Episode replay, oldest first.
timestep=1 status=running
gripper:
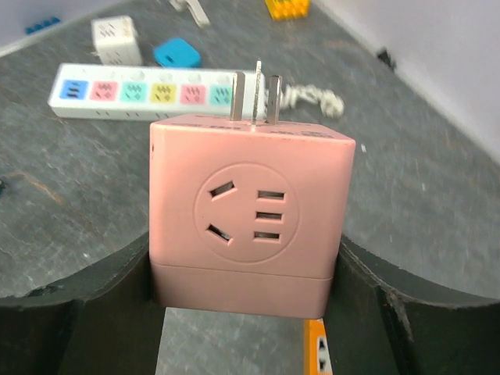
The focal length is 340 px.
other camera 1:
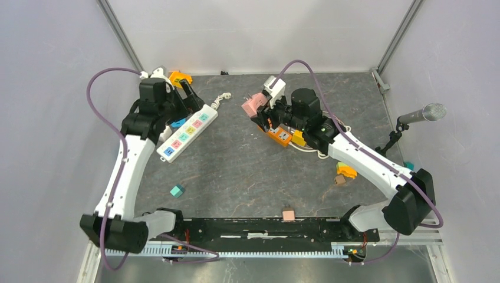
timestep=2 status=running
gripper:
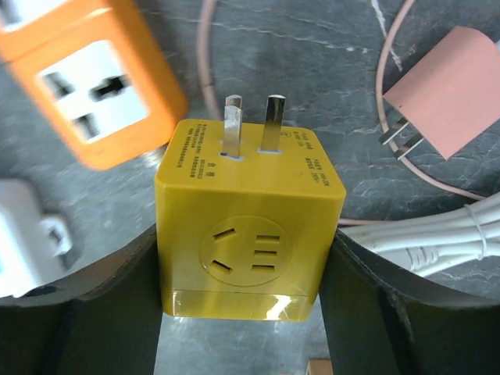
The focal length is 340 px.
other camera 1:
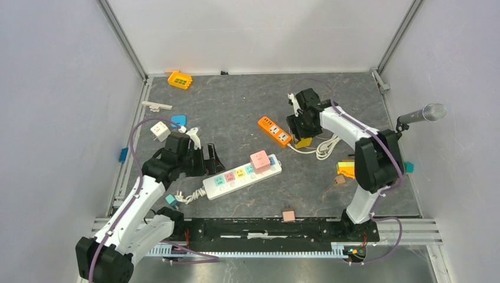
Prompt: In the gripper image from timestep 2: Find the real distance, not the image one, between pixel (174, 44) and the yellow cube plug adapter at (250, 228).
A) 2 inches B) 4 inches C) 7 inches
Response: B

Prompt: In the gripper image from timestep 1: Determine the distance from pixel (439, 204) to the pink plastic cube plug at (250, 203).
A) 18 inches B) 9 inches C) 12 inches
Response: A

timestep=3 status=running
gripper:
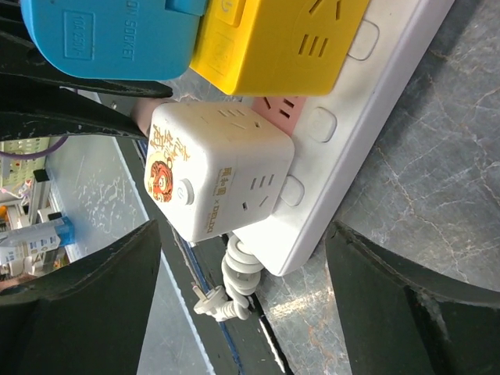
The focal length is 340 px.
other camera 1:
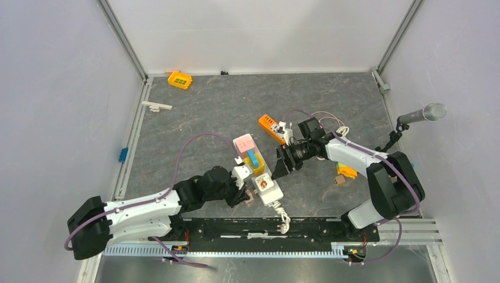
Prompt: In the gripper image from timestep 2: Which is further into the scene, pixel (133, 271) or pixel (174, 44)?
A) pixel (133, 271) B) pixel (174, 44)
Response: B

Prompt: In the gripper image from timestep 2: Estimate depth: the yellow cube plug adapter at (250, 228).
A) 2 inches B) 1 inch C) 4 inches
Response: C

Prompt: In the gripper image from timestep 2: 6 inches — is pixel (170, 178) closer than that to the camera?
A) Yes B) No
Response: A

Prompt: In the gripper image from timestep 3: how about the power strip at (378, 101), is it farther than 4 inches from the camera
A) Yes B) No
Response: A

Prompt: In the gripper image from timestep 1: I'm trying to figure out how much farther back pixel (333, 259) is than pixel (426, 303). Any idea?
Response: 2 inches.

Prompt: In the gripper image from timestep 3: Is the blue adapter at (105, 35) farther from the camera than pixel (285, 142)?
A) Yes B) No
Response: B

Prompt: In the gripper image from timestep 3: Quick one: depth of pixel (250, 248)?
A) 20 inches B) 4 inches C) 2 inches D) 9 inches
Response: D

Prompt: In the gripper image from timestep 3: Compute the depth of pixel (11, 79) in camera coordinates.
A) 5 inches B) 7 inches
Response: B

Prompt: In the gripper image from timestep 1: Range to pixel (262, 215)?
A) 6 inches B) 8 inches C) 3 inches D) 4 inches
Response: D

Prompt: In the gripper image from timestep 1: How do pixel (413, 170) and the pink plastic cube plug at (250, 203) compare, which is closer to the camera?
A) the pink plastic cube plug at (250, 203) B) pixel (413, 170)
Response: A

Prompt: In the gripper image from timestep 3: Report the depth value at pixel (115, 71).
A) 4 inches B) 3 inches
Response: A

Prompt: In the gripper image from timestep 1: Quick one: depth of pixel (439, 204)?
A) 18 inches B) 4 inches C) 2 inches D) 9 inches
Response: A

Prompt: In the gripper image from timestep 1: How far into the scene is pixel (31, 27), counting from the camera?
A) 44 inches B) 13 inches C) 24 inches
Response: C

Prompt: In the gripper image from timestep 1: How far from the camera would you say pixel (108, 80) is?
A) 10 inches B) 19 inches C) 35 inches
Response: B

